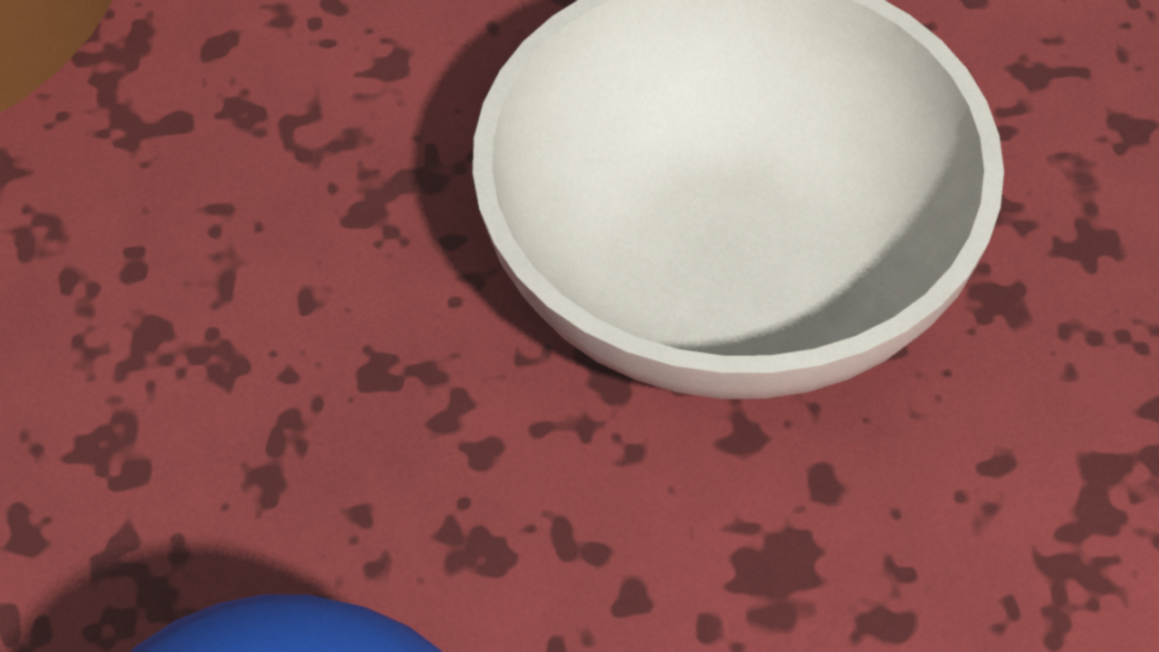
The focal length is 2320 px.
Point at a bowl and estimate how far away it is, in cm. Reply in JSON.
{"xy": [737, 186], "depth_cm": 38.8}
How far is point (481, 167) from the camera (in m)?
0.359
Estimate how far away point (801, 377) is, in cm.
34.0
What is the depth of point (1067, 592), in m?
0.347
